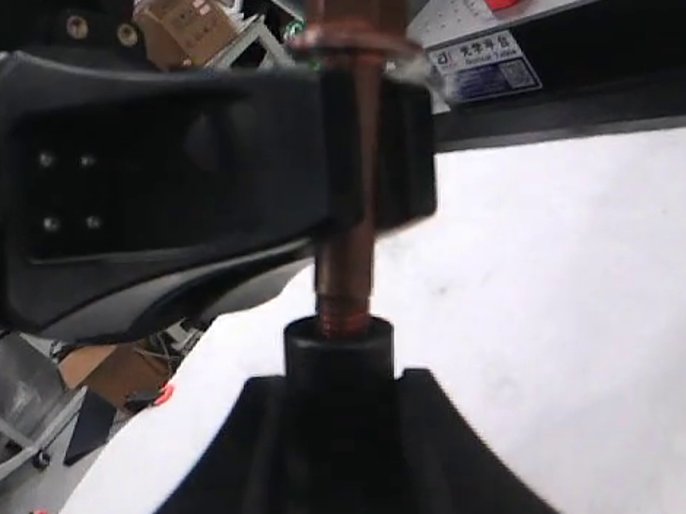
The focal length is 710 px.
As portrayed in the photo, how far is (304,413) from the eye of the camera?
10.8cm

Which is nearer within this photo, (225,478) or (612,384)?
(225,478)

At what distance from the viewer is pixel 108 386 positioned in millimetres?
2328

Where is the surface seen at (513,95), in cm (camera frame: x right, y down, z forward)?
(16.1, -15.3, 67.1)

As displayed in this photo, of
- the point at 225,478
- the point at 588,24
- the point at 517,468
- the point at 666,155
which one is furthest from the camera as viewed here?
the point at 588,24

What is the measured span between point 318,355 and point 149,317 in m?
0.049

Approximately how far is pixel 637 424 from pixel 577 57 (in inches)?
14.51

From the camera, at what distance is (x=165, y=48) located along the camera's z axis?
2172 mm

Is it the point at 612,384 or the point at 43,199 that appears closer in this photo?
the point at 43,199

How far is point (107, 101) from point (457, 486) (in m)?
0.081

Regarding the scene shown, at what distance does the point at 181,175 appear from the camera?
4.58 inches

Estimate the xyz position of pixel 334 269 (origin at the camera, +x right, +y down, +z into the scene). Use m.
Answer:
(-0.001, 0.002, 0.108)

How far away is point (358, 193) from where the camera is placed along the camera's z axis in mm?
102

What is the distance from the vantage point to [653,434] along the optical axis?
0.329m

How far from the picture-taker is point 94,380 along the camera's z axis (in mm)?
2303

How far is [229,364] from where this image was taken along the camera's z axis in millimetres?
621

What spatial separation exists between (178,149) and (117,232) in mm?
21

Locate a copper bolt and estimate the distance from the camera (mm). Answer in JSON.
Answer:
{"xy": [365, 133], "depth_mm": 103}

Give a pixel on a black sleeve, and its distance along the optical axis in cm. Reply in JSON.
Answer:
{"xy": [339, 456], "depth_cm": 10.8}
